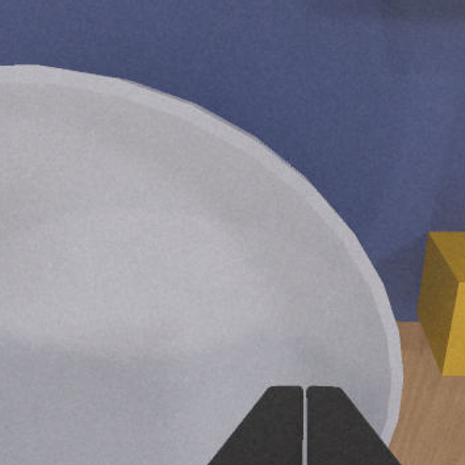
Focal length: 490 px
Of pixel (369, 164) and the bowl at (88, 305), the one the claw is nearest to is pixel (369, 164).
